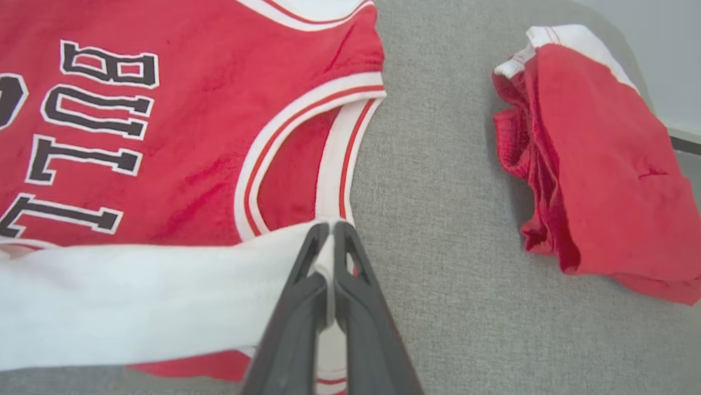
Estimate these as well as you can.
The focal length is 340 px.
**Question:** Does pixel (x=452, y=352) lie farther from the camera than pixel (x=433, y=17)? True or false?
**Answer:** False.

**Question:** In this picture, how far from the camera is pixel (x=398, y=208)? I need it in centimetres.
**Answer:** 21.6

**Question:** Where along the depth axis is pixel (x=114, y=98), counting from the camera? I need it in centimetres.
**Answer:** 19.9

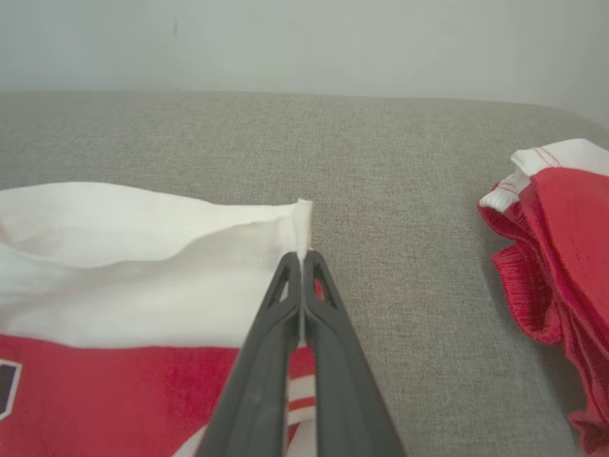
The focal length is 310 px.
**Question:** Does pixel (x=115, y=17) lie farther from the camera than pixel (x=523, y=430)? True or false?
**Answer:** True.

**Question:** In this picture, how far from the camera is pixel (x=268, y=166)? I need it in centimetres.
**Answer:** 24.0

**Question:** Where along the depth axis is pixel (x=351, y=245), counting from the camera? I need it in centimetres.
**Answer:** 19.2

